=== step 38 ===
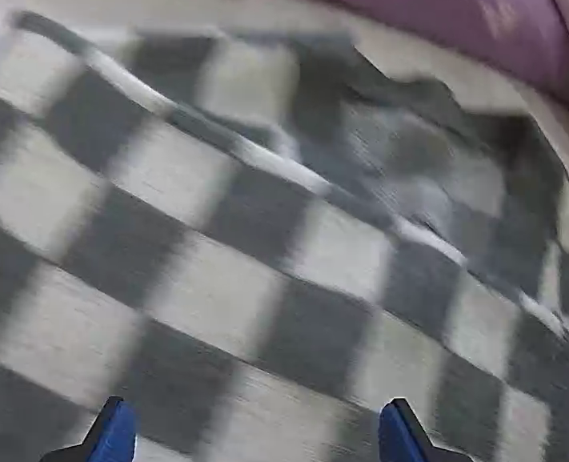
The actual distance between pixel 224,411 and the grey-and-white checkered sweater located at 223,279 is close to 5.0 centimetres.
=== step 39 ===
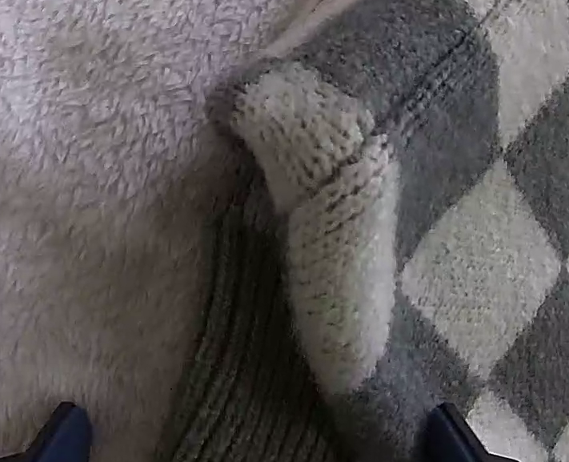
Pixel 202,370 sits 11.5 centimetres from the camera.
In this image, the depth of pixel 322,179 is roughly 9.2 centimetres.
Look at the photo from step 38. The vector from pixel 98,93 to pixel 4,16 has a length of 9.9 centimetres.
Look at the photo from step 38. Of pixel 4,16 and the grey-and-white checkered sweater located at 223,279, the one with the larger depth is pixel 4,16.
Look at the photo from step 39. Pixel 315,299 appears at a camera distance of 10.3 centimetres.
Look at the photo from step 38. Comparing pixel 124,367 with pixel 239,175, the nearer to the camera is pixel 124,367.
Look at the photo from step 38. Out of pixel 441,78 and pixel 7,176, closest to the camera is pixel 7,176.
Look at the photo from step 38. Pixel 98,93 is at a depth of 19.6 centimetres.
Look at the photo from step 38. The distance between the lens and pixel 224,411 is 16.1 centimetres.
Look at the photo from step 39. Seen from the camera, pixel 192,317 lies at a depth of 11.7 centimetres.
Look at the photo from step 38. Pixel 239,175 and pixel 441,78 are 17.5 centimetres apart.
